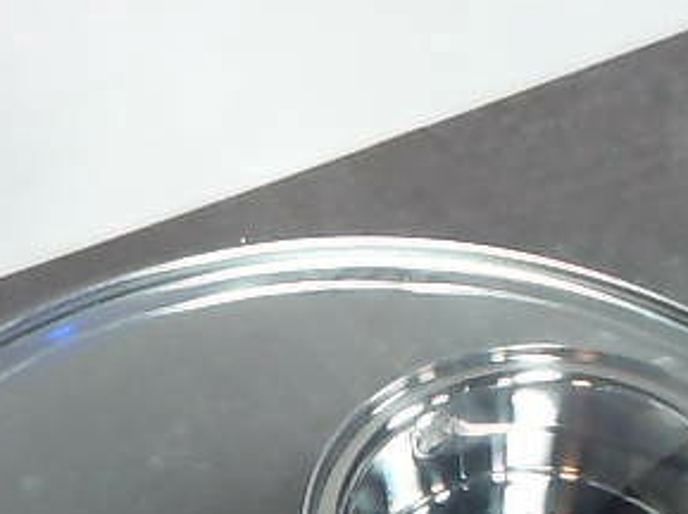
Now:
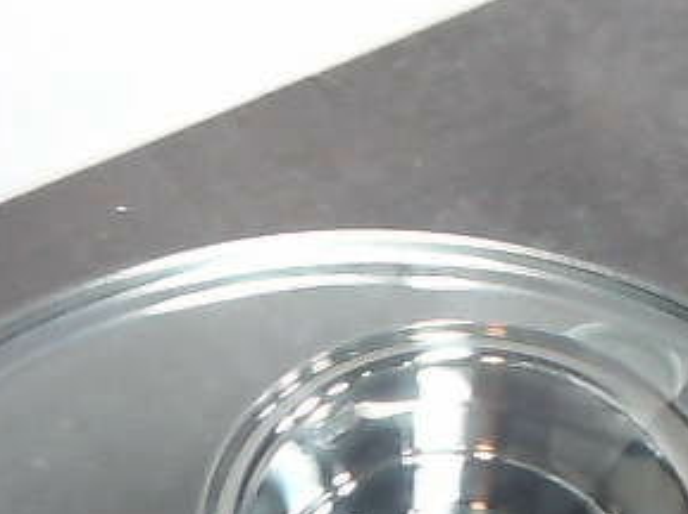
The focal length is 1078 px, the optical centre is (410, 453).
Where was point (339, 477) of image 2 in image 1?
[435, 485]
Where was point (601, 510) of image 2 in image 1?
out of view
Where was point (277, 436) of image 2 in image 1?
[380, 438]
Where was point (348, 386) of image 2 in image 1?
[448, 399]
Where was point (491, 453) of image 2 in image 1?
[575, 474]
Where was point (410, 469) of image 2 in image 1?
[500, 485]
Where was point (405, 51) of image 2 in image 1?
[514, 107]
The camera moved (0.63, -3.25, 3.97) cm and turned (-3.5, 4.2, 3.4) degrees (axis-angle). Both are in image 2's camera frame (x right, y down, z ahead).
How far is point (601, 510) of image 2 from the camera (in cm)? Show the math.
In image 1: out of view, so can't triangulate
Depth ≈ 55.0 cm
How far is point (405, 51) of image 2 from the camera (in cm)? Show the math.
In image 1: (514, 107)
Lens distortion: small
Without the rotation = (514, 107) rotated by (3.5, -4.2, -3.4) degrees = (413, 31)
Disparity in y = 31 - 51 = -20 px
Pixels from centre = 31 - 453 = -422 px
Depth = (focal length * move down - pixels from centre * move ahead) / disparity = (1078 * (-3.25) - (-422) * 3.97) / (-20) = (-3503.5 - (-1675.34)) / (-20) = -1828.16 / (-20) = 91.4 cm
